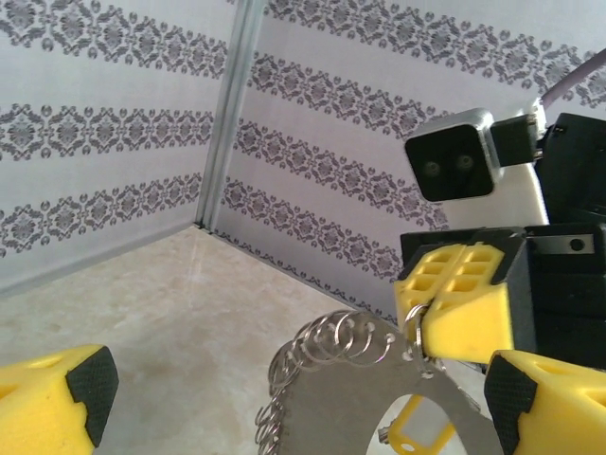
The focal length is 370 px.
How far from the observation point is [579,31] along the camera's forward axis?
0.530 meters

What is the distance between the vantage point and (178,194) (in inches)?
30.71

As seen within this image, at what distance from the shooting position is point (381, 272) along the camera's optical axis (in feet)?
2.465

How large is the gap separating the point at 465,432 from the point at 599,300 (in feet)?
0.315

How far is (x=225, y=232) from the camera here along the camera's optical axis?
88.6 cm

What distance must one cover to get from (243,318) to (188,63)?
0.449m

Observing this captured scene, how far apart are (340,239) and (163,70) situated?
17.62 inches

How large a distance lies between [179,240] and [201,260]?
3.07 inches

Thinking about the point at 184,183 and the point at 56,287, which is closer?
the point at 56,287

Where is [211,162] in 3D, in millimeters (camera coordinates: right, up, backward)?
(-187, 150, -821)

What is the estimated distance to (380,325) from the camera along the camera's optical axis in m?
0.152

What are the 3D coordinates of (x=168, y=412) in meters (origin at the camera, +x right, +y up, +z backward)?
(-0.139, -0.197, -0.401)

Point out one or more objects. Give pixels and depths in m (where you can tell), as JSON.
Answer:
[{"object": "keyring", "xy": [369, 390]}, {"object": "yellow tag", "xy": [418, 438], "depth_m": 0.143}]

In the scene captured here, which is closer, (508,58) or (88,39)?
(88,39)

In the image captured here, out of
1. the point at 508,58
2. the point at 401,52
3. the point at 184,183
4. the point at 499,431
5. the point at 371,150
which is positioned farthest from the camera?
the point at 184,183

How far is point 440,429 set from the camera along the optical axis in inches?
5.54

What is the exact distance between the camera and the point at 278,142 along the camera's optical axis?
2.527 feet

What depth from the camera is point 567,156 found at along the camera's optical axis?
231 mm
